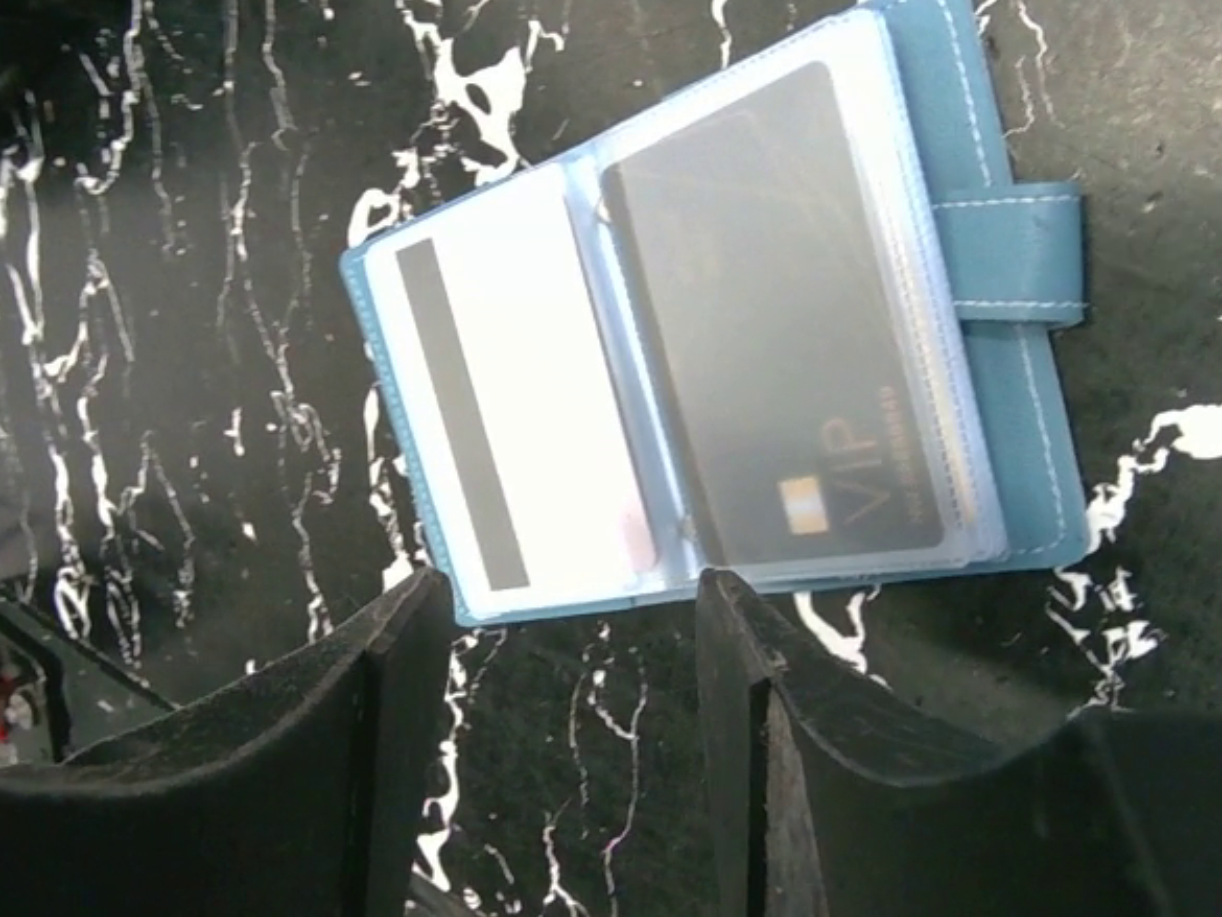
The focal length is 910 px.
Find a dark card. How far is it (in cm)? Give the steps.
Pixel: (734, 199)
Edge pixels: (710, 117), (836, 555)
Size in the image = √((836 - 710)² + (555 - 117)²) = 456 px
Physical size ≈ 8.5 cm
Depth = focal length · physical size / size in the image = 910 · 8.5 / 456 = 17.0 cm
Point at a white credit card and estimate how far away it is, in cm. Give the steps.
Pixel: (475, 272)
Edge pixels: (459, 205), (558, 602)
Size in the image = √((558 - 459)² + (602 - 205)²) = 409 px
Physical size ≈ 9.4 cm
Depth = focal length · physical size / size in the image = 910 · 9.4 / 409 = 20.9 cm
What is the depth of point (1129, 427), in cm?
15.3
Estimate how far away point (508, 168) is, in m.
0.212
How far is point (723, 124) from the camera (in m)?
0.165
